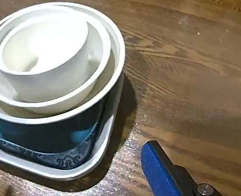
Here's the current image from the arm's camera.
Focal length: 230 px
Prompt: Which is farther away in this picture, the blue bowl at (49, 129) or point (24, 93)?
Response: blue bowl at (49, 129)

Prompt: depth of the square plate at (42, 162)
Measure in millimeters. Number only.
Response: 187

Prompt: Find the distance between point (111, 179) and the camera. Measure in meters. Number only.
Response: 0.200

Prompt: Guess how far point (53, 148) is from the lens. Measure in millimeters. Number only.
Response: 183

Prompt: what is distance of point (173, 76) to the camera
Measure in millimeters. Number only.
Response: 261

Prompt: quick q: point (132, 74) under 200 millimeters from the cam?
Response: nope

